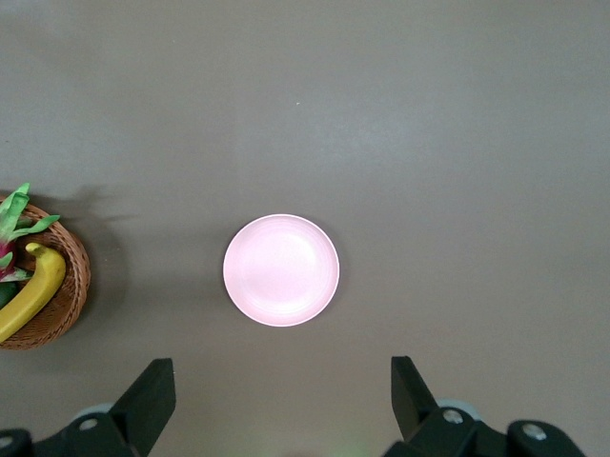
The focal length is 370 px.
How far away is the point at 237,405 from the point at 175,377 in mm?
126

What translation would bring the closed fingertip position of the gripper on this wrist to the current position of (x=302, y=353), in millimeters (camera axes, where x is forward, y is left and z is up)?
(511, -2, -167)

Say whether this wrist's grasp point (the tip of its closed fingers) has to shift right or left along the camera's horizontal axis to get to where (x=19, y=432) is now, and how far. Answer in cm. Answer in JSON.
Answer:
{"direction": "left", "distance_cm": 6.7}

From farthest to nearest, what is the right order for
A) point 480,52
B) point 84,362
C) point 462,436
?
point 84,362 > point 480,52 > point 462,436

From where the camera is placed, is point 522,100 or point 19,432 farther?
point 522,100

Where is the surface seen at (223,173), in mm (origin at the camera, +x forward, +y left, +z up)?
(624, 142, 95)

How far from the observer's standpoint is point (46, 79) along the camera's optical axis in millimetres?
592

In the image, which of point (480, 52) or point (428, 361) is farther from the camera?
point (428, 361)

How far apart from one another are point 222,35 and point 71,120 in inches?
11.26

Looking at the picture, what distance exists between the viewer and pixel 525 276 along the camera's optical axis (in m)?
0.668

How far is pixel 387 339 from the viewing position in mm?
677

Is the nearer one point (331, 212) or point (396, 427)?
point (331, 212)

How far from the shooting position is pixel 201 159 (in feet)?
2.032

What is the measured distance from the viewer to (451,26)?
60.2cm

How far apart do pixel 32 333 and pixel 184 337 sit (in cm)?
24.0

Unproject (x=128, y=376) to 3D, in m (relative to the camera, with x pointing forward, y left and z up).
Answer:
(0.670, 0.328, -0.269)

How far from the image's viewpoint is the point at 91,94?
598 mm

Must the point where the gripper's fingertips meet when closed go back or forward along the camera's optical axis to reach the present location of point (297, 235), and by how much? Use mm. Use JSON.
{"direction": "forward", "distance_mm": 471}

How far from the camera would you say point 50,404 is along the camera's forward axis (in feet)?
2.207

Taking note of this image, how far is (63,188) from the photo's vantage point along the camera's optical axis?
61.8 cm

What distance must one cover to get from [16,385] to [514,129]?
0.995 meters

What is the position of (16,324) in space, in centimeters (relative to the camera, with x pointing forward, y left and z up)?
(58.1, 46.2, -15.0)

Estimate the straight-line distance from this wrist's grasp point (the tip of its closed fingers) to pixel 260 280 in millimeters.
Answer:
486

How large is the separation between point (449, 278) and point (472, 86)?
13.16 inches

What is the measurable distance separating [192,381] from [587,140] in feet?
2.708

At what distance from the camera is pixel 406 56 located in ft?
1.989

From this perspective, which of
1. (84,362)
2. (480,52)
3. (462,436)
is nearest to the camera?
(462,436)
